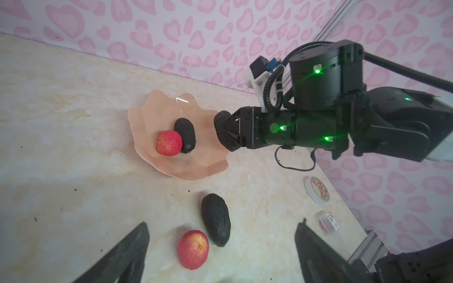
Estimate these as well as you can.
Considering only the image's vertical axis, to reach the avocado located at (214, 209), which way does the fruit bowl located at (153, 118) need to move?
down
Going sideways, which direction moves the gripper toward the red fruit located at (169, 139): right or left?
left
Lateral alignment with the fruit bowl located at (153, 118): which direction should the gripper move?
left
If someone slid the red fruit located at (169, 139) over to the avocado located at (214, 209), would it travel up or down in the frame?
down
